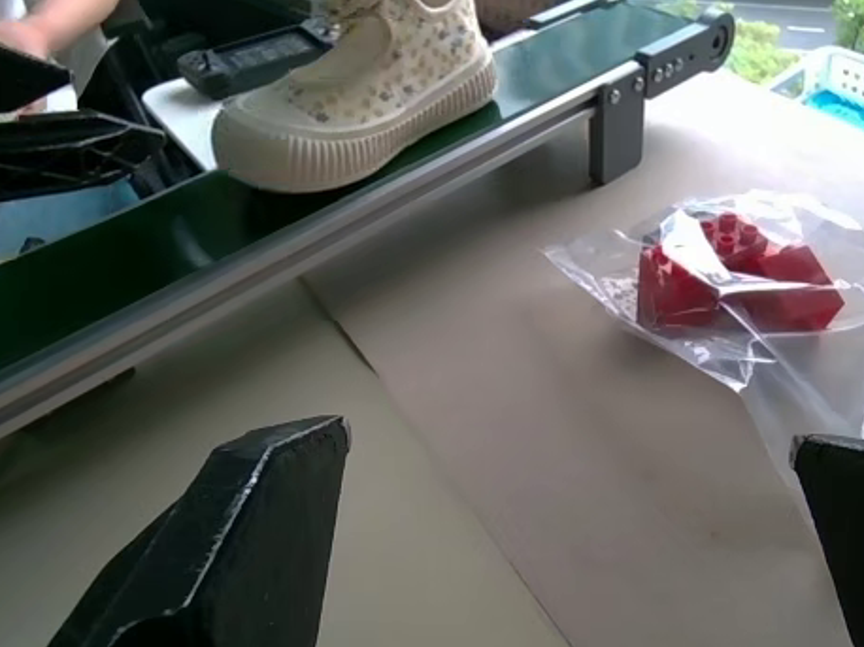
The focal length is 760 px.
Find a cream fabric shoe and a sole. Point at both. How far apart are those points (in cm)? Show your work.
Cream fabric shoe: pixel (406, 70), depth ≈ 37.6 cm
Sole: pixel (293, 165), depth ≈ 35.0 cm
Offset across the image ≈ 7.4 cm
Depth offset = 37.6 - 35.0 = 2.6 cm
Distance = √(offset across the image² + depth offset²) = √(7.4² + 2.6²) = 7.8 cm
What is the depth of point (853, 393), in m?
0.33
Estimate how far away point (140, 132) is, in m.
0.39
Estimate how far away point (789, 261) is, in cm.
35.8
